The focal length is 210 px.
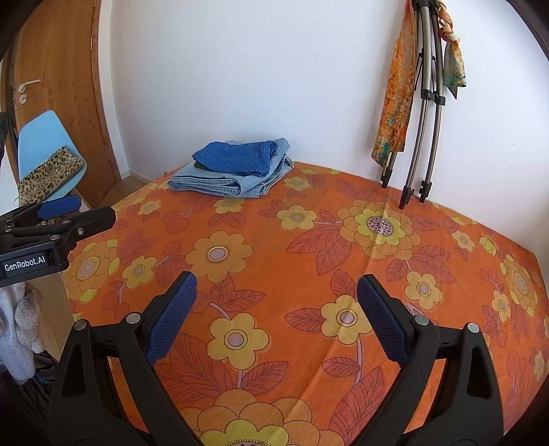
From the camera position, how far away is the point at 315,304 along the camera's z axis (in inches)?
9.63

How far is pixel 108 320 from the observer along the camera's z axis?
20.2 centimetres

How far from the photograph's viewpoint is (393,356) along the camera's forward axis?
6.2cm

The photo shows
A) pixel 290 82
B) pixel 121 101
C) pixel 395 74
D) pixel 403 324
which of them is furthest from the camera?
pixel 121 101

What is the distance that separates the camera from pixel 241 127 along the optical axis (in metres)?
0.642

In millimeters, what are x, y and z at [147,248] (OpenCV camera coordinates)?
(-230, 58, 327)

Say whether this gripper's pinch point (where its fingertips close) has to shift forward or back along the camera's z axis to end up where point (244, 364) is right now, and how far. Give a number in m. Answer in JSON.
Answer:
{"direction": "forward", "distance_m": 0.053}

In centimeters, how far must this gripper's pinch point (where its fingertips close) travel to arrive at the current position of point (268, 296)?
14.3

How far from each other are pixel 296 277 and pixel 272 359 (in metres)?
0.119

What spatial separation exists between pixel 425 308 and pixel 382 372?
11.5 cm

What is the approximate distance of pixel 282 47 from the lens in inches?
16.66

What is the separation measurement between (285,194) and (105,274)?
0.399m

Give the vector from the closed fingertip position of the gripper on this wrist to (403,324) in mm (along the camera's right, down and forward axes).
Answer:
(50, 7, -64)

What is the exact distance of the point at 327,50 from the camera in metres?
0.378

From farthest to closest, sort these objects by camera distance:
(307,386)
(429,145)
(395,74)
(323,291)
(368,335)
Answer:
(429,145)
(395,74)
(323,291)
(368,335)
(307,386)

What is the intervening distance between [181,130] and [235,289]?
81.6 cm

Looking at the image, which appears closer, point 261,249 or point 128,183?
point 261,249

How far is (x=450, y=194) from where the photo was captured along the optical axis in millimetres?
393

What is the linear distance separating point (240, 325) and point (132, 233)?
306 millimetres

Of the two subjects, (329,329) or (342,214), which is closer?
(329,329)

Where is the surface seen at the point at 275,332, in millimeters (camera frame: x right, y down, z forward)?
(0, 132, 215)

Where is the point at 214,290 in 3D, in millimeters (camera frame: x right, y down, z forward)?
(-81, 99, 262)

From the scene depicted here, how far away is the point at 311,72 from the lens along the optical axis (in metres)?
0.433

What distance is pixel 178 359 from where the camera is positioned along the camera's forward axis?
0.179 m

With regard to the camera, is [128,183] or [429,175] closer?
[429,175]

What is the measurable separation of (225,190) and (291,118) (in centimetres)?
28.3

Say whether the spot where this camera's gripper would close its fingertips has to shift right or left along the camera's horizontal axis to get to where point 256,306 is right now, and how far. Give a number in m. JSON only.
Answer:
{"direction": "left", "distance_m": 0.024}
